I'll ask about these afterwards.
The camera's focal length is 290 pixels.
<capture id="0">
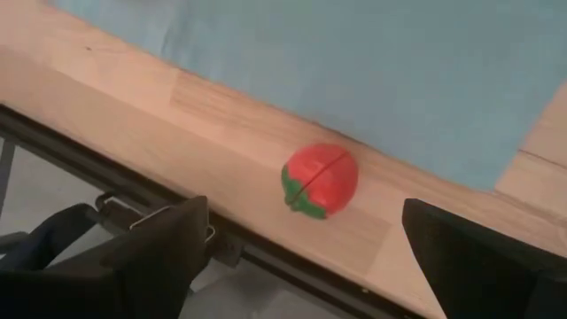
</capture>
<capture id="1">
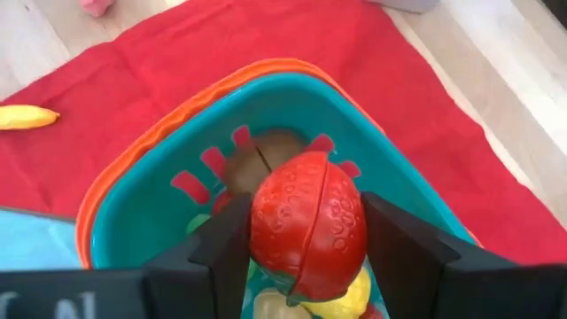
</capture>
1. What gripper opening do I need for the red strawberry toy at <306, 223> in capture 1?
Approximately 4.1 cm.
